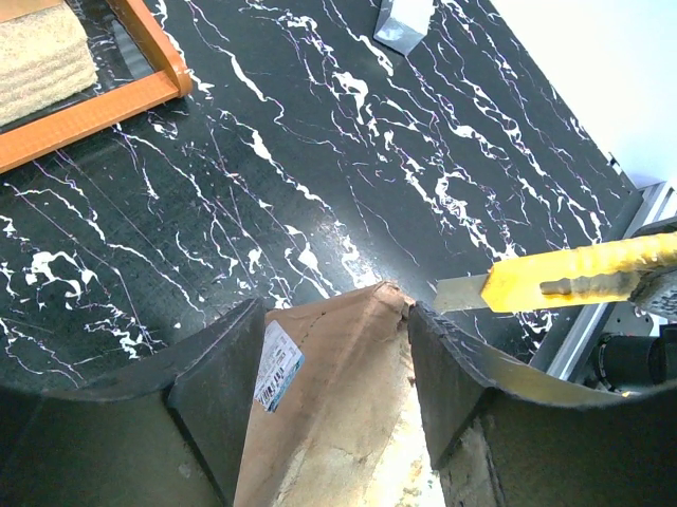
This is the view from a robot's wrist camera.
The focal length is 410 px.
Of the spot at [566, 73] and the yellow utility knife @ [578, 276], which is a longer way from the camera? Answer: The spot at [566, 73] is further away.
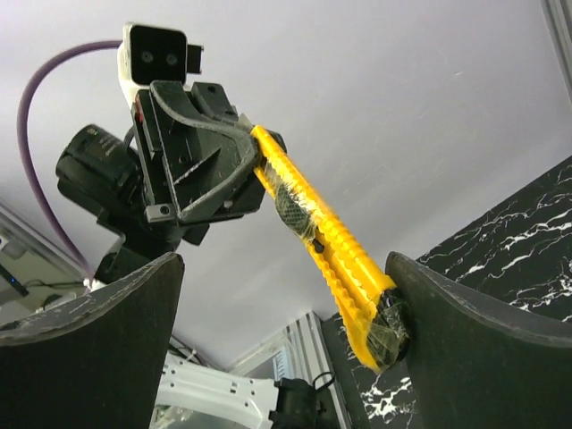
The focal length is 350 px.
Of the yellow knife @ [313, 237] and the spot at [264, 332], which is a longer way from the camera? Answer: The spot at [264, 332] is further away.
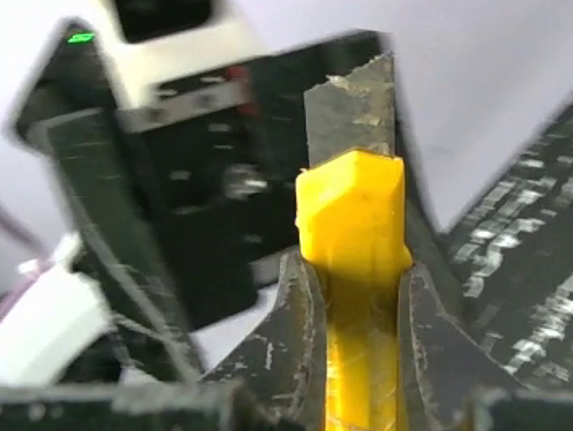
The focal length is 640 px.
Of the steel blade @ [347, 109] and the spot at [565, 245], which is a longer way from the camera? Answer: The spot at [565, 245] is further away.
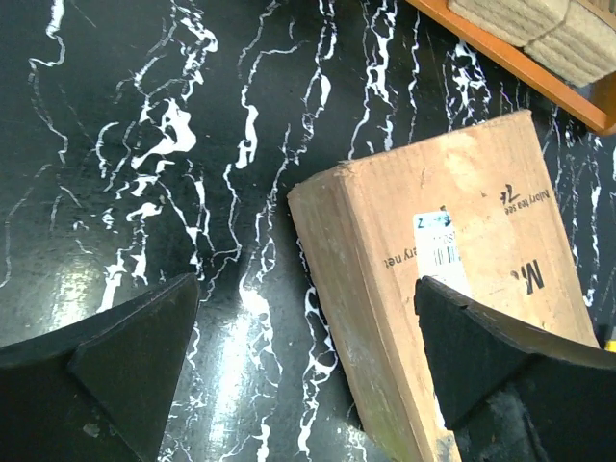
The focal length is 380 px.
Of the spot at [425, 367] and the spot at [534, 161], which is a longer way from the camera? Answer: The spot at [534, 161] is further away.
